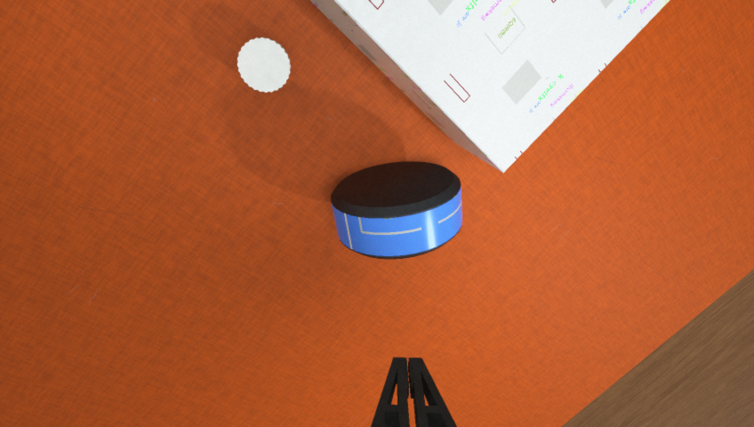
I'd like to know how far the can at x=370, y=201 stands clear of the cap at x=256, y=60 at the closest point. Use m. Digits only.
0.070
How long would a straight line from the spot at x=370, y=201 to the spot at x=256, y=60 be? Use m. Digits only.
0.104
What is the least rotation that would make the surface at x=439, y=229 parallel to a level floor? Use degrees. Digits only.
22
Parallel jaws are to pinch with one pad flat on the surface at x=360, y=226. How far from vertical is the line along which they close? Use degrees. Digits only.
44
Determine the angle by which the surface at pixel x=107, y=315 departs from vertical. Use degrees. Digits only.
90
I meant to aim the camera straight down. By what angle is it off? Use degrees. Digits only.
27
